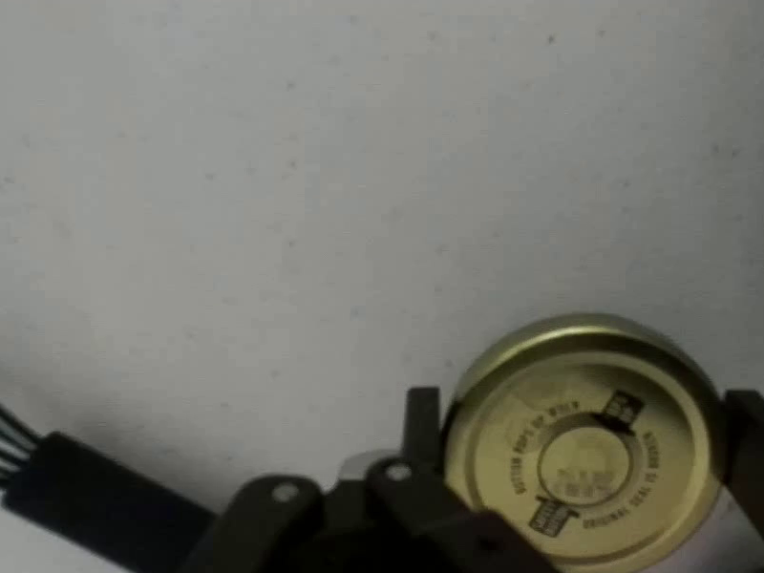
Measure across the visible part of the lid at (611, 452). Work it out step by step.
Actual size ≈ 6.8 cm
Edge pixels: (479, 358), (704, 519)
Size in the image = √((704 − 479)² + (519 − 358)²) = 277 px
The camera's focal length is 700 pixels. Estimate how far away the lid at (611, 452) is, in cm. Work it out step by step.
Distance = focal length × actual size ÷ size in the image = 700 × 6.8 ÷ 277 = 17.2 cm
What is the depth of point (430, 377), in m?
0.18
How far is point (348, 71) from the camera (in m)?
0.15
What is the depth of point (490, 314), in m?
0.17
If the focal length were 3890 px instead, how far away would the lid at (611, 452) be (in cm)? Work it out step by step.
Distance = focal length × actual size ÷ size in the image = 3890 × 6.8 ÷ 277 = 95.5 cm
